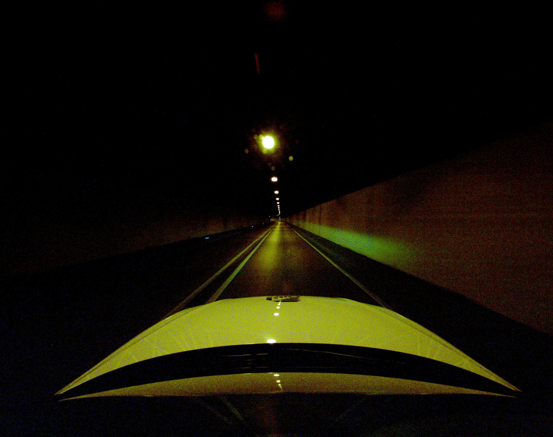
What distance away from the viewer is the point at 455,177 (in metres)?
3.85

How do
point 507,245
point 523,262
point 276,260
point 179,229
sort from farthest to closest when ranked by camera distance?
point 179,229, point 276,260, point 507,245, point 523,262

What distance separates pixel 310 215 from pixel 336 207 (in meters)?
10.3

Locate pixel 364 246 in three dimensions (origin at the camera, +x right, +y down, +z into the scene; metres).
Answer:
(3.22, 1.12, 7.88)

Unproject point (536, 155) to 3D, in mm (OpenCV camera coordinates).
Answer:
(3261, -779, 2629)

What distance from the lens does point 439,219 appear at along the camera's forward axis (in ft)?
13.8

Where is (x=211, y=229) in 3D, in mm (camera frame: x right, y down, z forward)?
(-6275, 1090, 18970)

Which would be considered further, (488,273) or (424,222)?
(424,222)

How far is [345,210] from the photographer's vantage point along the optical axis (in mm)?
10296

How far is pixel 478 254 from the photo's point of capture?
3356 mm

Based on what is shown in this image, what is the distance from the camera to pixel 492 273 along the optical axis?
313cm

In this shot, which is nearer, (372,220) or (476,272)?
(476,272)

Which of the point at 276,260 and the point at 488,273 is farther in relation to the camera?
the point at 276,260

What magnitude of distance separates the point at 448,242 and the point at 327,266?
3.49 m

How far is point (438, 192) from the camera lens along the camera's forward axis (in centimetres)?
427

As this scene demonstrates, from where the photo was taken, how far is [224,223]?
2332 cm

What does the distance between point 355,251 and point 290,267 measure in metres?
3.59

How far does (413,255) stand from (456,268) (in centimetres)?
119

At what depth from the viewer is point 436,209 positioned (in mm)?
4290

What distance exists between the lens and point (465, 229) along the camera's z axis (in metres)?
3.61

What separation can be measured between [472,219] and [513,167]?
946 millimetres

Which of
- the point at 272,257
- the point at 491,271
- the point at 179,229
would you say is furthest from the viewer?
the point at 179,229

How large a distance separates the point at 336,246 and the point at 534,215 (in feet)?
27.3
